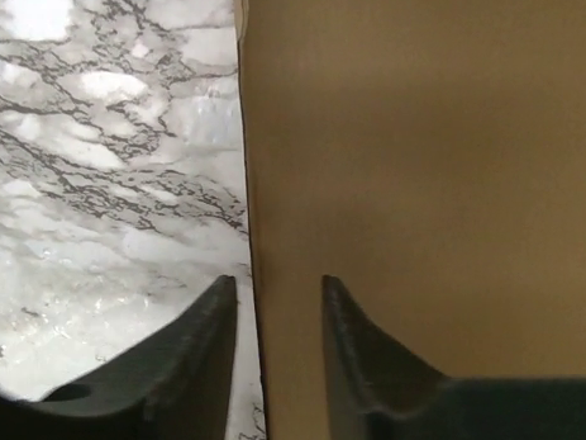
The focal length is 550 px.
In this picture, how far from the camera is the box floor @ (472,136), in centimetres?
19.4
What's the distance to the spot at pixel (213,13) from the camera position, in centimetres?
17.8
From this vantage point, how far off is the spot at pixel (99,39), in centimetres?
17.6
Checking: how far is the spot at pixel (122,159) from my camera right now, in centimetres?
18.3
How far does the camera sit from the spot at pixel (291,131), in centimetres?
18.7
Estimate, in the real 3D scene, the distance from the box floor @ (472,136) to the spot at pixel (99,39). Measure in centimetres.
13.0
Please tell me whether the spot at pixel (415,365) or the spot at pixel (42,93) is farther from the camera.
spot at pixel (42,93)
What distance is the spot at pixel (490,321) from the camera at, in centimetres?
20.7
